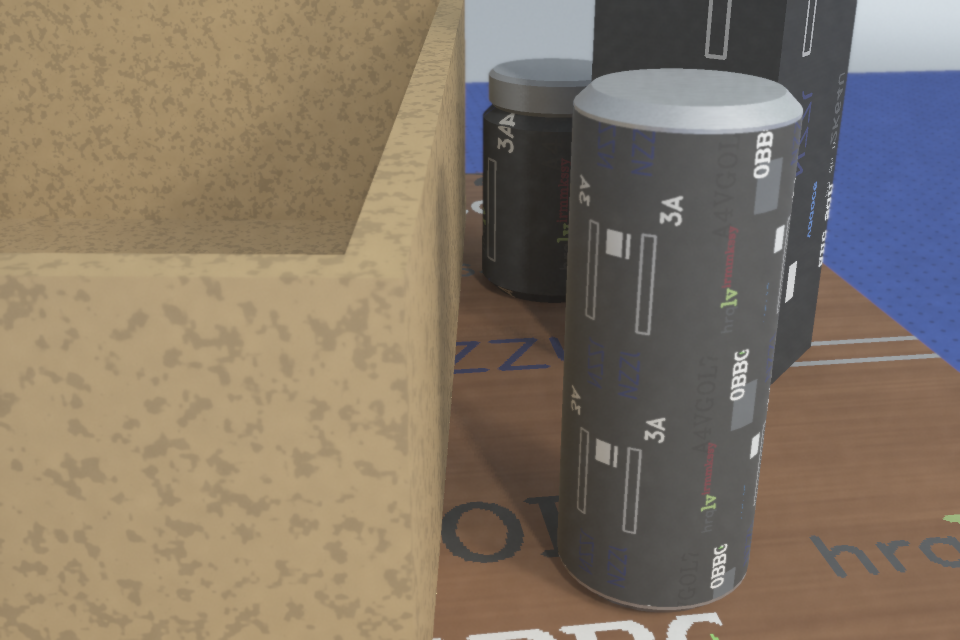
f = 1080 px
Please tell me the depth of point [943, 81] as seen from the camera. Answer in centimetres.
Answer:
approx. 493 cm
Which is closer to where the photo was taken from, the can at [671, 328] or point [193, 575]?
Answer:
point [193, 575]
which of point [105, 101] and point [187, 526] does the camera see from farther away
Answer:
point [105, 101]
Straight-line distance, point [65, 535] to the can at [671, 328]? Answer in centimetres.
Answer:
approx. 14 cm
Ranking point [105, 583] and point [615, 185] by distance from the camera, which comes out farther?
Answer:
point [615, 185]
